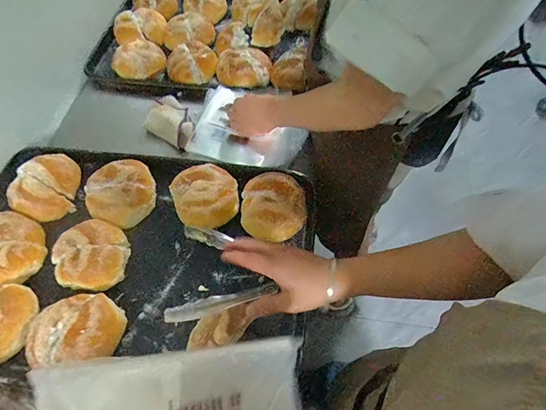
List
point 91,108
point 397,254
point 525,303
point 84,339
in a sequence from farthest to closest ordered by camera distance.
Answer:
point 91,108
point 84,339
point 397,254
point 525,303

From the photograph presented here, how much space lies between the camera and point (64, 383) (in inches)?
8.88

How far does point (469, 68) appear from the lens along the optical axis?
0.61 metres

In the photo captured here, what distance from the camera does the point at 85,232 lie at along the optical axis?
582mm

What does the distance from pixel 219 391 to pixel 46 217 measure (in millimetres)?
522

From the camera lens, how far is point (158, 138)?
2.489ft

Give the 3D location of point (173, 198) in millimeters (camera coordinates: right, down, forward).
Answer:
(-176, -12, 631)

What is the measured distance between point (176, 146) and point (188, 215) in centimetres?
20.0

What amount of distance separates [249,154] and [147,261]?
27.0 centimetres

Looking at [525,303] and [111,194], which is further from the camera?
[111,194]

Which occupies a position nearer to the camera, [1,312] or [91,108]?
[1,312]

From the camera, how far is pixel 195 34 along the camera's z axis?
0.86m

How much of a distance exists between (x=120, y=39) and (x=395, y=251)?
0.85 metres

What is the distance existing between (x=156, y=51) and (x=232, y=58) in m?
0.20

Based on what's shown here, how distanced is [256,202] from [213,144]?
0.627 ft

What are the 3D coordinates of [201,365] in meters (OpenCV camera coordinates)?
(-0.055, 0.122, 0.274)

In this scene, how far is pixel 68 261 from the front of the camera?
0.56m

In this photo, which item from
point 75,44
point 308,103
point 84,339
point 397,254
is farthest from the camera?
point 75,44

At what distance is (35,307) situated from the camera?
0.56m

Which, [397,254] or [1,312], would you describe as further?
[1,312]

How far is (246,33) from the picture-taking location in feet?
2.96

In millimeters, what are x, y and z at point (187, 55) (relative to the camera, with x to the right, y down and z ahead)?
(-191, -334, 801)

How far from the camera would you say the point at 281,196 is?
593 mm
